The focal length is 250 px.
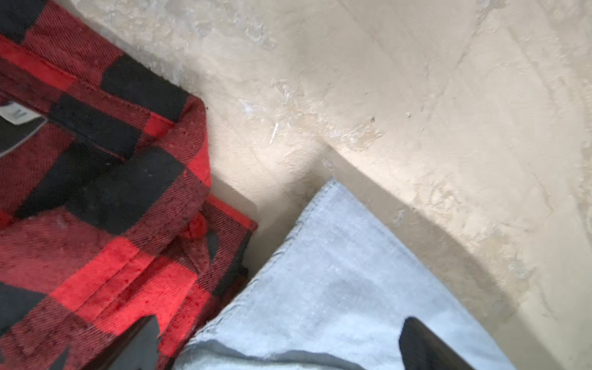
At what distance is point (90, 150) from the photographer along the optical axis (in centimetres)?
10.8

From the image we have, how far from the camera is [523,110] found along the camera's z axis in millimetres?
190

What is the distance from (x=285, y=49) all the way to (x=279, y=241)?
109mm

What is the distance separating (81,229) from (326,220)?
118mm

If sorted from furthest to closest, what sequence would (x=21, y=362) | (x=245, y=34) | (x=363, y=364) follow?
(x=363, y=364)
(x=245, y=34)
(x=21, y=362)

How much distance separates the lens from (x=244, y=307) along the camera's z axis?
14.0 centimetres

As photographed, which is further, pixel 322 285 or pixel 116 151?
pixel 322 285

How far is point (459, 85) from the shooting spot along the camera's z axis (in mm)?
176

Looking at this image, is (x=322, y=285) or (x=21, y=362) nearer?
(x=21, y=362)

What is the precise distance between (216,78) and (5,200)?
0.11m

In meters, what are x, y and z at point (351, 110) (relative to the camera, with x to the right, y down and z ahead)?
(0.034, -0.043, 0.162)

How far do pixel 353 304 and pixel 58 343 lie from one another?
15.0 centimetres

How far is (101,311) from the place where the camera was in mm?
103

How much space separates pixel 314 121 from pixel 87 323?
0.482ft

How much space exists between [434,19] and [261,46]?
11.0 centimetres

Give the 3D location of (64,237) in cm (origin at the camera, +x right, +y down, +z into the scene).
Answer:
(-9.0, 1.9, 9.1)

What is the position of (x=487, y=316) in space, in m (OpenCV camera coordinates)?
(0.154, 0.100, 0.217)

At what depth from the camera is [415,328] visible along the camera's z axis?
0.303 feet

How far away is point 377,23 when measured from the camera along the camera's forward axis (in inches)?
6.16

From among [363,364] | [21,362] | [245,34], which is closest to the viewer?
[21,362]

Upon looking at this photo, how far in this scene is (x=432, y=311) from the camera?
0.18 metres

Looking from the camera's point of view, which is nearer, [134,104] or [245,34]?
[134,104]

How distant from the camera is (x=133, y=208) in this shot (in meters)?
0.10
